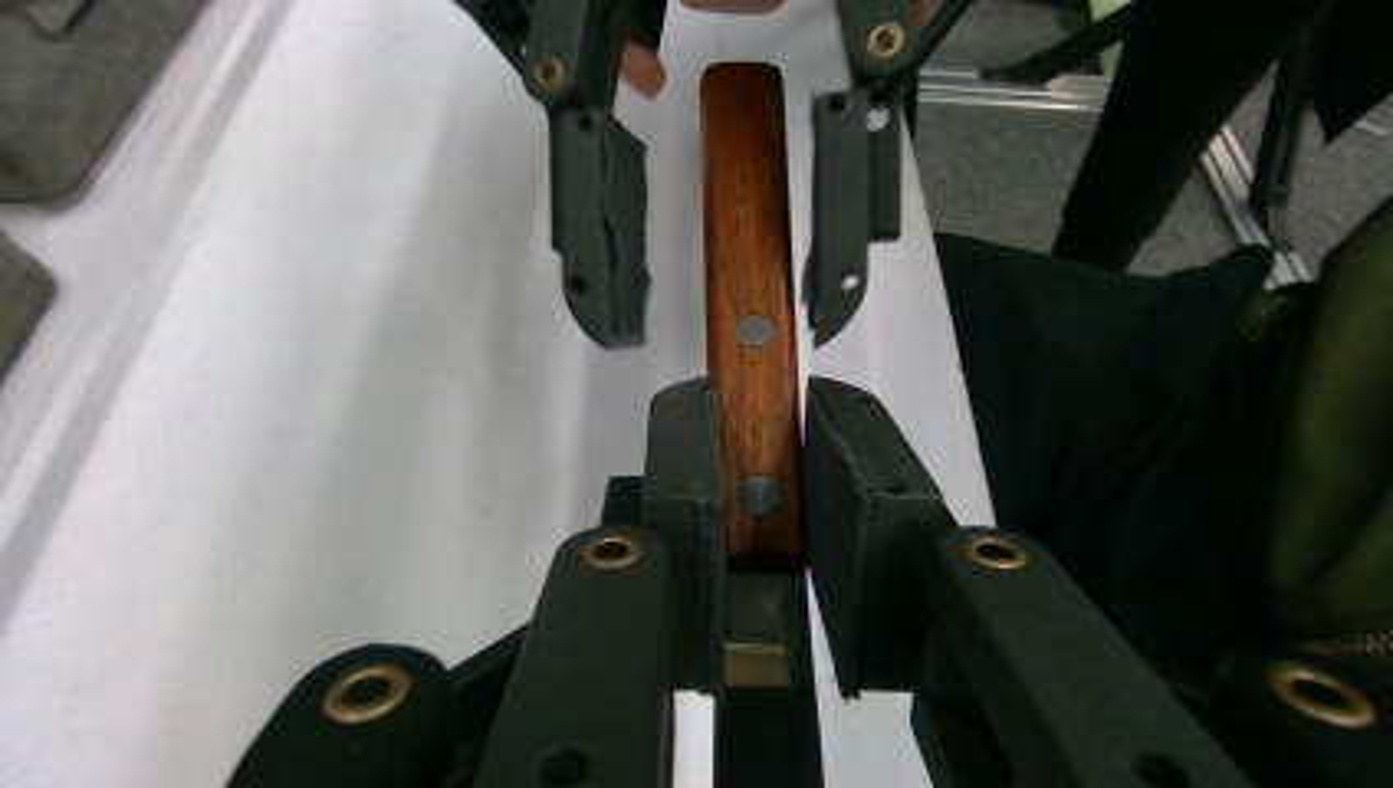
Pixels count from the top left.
Estimate the wooden handle at x=750, y=339's real width, not how big it looks in the image. Reply in plain English.
My estimate is 1.2 cm.
